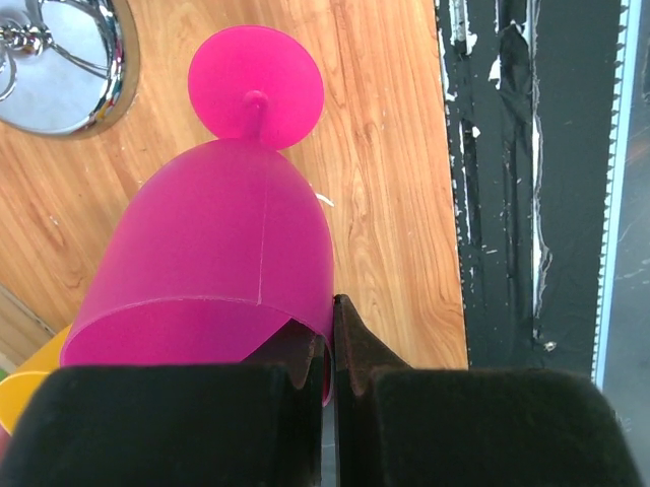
<question>Less than 580 mm between the lens and point [153, 17]?</question>
<answer>yes</answer>
<question>Less than 100 mm between the lens and the table at [390, 152]?</question>
<answer>no</answer>
<question>Less than 250 mm between the lens and point [85, 342]?</question>
<answer>yes</answer>
<question>Less than 800 mm between the lens and point [525, 274]?</question>
<answer>yes</answer>
<question>Less than 100 mm between the lens and point [351, 195]?</question>
<answer>no</answer>
<question>Less than 700 mm between the lens and point [505, 258]?</question>
<answer>yes</answer>
